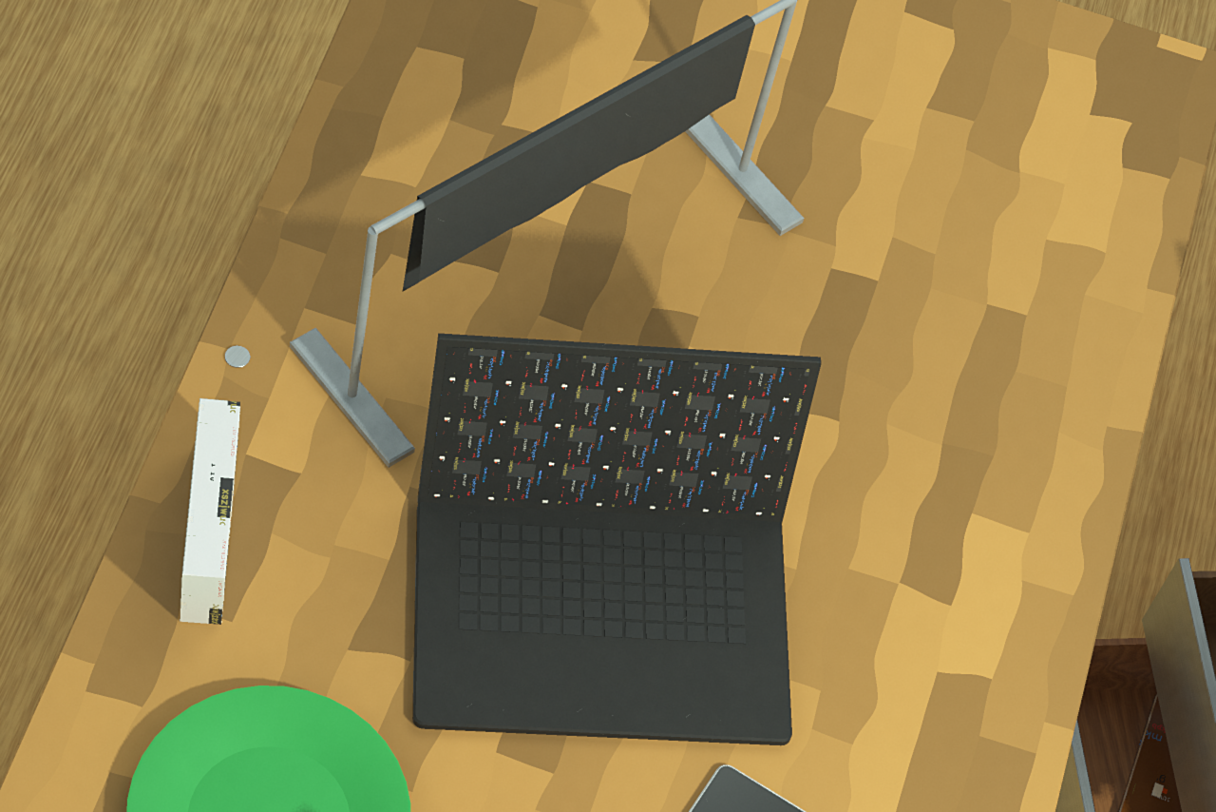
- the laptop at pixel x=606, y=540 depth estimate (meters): 2.91
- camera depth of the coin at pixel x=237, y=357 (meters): 2.97
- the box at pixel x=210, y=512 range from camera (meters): 2.78
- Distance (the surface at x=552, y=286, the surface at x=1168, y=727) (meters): 0.88
